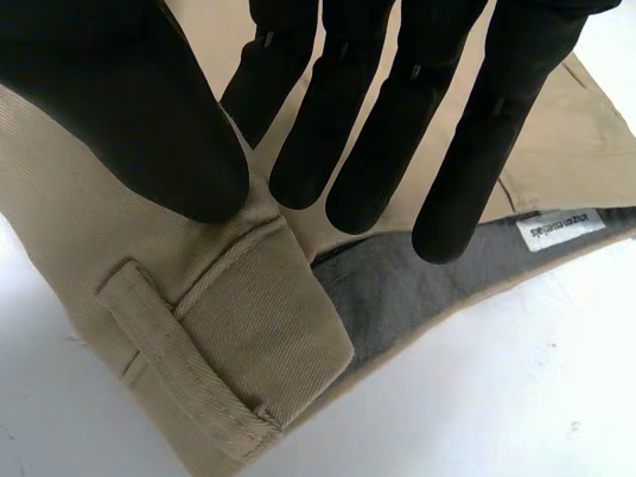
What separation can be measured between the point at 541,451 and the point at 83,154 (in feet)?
0.643

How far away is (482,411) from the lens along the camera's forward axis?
183 mm

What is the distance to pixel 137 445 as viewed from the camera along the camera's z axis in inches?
5.05

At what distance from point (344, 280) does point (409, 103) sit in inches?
3.13

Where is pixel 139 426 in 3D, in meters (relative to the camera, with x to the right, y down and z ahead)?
(-0.051, 0.054, 0.130)

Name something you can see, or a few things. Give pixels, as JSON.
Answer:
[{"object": "waistband", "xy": [215, 322]}]

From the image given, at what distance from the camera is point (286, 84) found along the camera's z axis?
5.26 inches

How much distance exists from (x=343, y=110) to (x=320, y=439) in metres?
0.103

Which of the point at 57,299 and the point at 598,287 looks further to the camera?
the point at 598,287

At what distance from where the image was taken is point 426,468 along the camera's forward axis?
0.535 ft

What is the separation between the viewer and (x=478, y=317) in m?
0.201

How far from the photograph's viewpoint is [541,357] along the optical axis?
0.204 meters

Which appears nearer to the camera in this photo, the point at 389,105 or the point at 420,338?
the point at 389,105

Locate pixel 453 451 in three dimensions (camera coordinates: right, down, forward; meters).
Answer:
(0.049, 0.077, 0.170)

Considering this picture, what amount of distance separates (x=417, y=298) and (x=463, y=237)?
0.246ft

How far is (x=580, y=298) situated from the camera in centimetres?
22.9

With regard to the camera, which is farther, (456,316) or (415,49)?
(456,316)

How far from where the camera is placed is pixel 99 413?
0.127 metres
